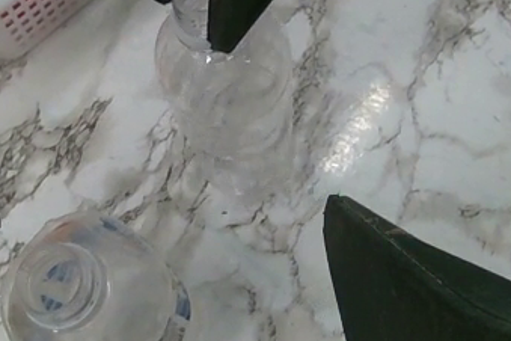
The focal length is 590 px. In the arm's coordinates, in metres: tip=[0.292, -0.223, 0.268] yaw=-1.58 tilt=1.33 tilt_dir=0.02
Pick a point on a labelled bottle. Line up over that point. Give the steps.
Labelled bottle: pixel (95, 308)
Spot straight below the gripper: (231, 338)
Gap right in the image: about -0.035 m
Gap up in the image: about -0.011 m (measured parallel to the ground, though from here the point appears above the landing spot)
Image right, in the arm's axes = (cos(yaw), sin(yaw)) = (cos(-1.58), sin(-1.58)) = (-0.009, -1.000)
Image up, in the arm's axes = (-sin(yaw), cos(yaw)) = (1.000, -0.009)
Move = gap right * image right + gap up * image up = -0.035 * (-0.009, -1.000) + (-0.011) * (1.000, -0.009) = (-0.011, 0.035) m
Target = tip + move = (0.292, -0.223) + (-0.011, 0.035) = (0.281, -0.188) m
Length of the move = sqrt((-0.011)^2 + 0.035^2) = 0.037 m
Lined up to begin with (within 0.02 m)? 0.037 >= 0.02, so no
